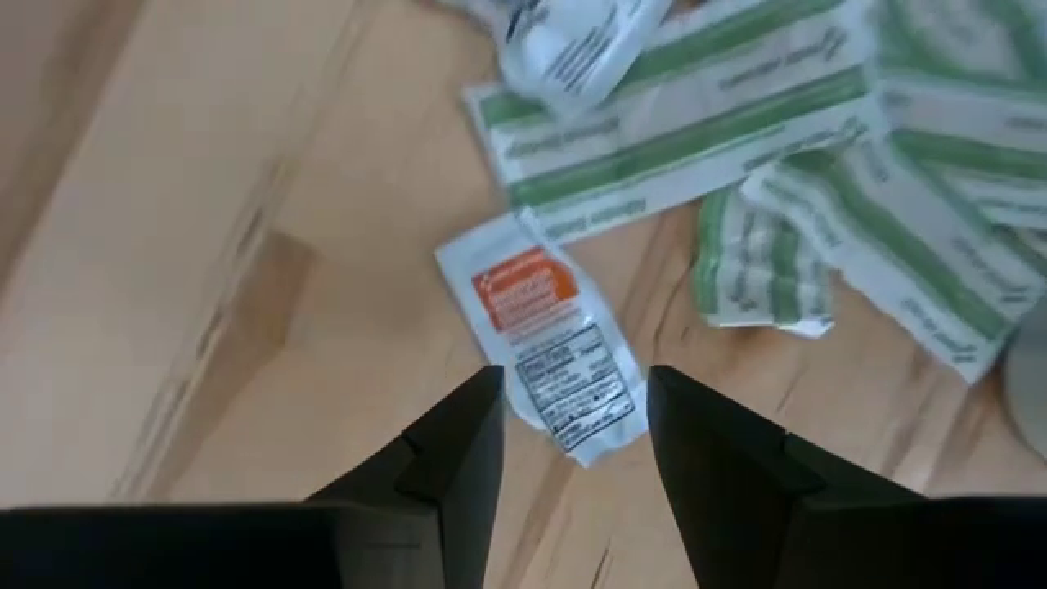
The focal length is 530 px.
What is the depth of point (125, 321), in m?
0.12
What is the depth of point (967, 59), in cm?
13.0
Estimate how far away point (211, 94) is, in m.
0.12
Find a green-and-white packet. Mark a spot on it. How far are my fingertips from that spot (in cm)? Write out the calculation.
Where the fingertips would meet: pixel (584, 384), depth ≈ 10.9 cm
Green-and-white packet: pixel (743, 90), depth ≈ 12.3 cm
Forward = object depth - fingertip depth = 12.3 - 10.9 = 1.4 cm
Right of the fingertips ≈ 3.8 cm
Down from the fingertips ≈ -6.6 cm
Total distance = √(forward² + right² + down²) = √(1.4² + 3.8² + (-6.6)²) = 7.7 cm
